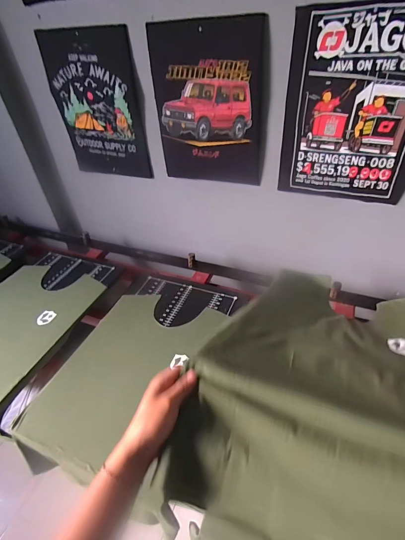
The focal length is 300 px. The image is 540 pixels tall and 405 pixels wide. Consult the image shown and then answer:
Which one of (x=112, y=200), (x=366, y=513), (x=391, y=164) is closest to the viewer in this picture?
(x=366, y=513)

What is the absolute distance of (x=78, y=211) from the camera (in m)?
1.31

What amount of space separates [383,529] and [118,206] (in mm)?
1193

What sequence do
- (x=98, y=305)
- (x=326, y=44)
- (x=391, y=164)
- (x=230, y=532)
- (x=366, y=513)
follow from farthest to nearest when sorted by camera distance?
(x=98, y=305)
(x=391, y=164)
(x=326, y=44)
(x=230, y=532)
(x=366, y=513)

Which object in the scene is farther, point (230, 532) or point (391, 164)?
point (391, 164)

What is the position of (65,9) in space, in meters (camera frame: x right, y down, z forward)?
(-0.351, -0.668, 0.772)

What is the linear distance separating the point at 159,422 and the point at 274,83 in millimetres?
746

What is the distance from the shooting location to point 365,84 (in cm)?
63.7

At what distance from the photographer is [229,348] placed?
19.67 inches

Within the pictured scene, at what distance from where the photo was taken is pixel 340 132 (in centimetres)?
70.7

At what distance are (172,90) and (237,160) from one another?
9.85 inches

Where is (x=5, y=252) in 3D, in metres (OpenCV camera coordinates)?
(-0.808, -0.070, 1.235)

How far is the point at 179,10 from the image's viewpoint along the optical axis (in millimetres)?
736

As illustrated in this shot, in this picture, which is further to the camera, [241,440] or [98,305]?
[98,305]

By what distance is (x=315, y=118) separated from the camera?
27.94 inches

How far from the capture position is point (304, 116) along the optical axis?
0.72m

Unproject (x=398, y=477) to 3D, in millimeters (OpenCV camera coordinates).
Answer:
(215, 227, 331)

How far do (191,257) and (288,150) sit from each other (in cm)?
45.9

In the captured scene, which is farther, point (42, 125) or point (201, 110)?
point (42, 125)

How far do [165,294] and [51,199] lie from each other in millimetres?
707

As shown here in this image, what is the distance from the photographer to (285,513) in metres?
0.34

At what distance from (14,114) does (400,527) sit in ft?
4.46

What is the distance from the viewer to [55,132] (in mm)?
1107
